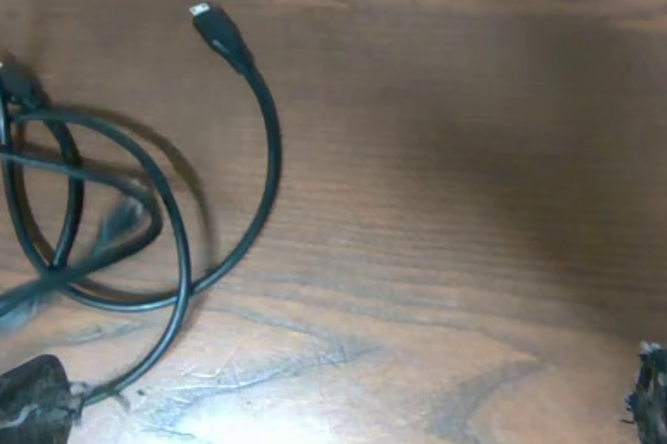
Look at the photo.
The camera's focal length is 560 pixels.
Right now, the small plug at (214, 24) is 26 cm from the gripper tips.
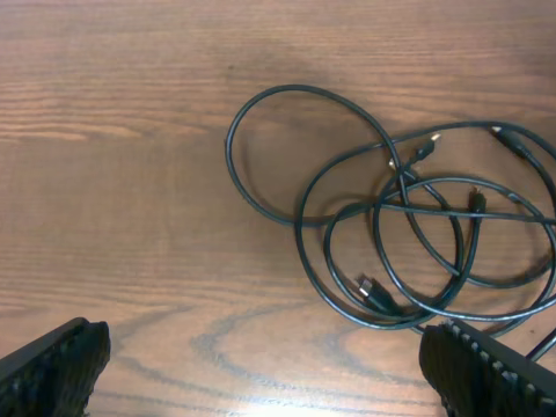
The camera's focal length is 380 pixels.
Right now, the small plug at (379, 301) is 27 cm from the gripper tips.
